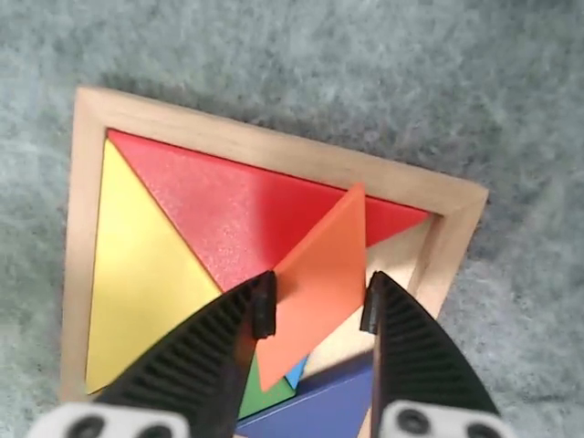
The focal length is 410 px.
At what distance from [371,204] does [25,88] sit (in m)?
0.11

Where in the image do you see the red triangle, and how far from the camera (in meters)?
(218, 210), 0.120 meters

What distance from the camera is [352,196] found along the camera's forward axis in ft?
0.35

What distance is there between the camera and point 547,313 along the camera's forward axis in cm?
13.7

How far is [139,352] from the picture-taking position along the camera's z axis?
0.459 ft

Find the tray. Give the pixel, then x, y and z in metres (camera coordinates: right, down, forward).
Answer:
[273,147], at (-0.008, -0.020, 0.113)

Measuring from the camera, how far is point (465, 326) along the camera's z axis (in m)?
0.14

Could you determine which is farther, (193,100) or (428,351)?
(193,100)

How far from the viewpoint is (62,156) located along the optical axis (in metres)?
0.13

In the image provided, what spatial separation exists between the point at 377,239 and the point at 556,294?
0.212 feet

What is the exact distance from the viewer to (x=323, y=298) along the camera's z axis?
118 millimetres

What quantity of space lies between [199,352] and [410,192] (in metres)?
0.07

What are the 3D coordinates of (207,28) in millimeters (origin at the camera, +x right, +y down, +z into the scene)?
(-26, -52, 113)

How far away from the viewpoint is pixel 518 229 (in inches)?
5.01

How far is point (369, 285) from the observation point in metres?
0.12

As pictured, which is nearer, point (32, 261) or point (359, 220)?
point (359, 220)

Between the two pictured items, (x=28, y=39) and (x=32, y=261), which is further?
(x=32, y=261)

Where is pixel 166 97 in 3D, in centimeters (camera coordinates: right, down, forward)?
(-3.9, -3.5, 12.0)

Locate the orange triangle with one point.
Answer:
(320, 268)

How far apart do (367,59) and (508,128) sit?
0.04 m
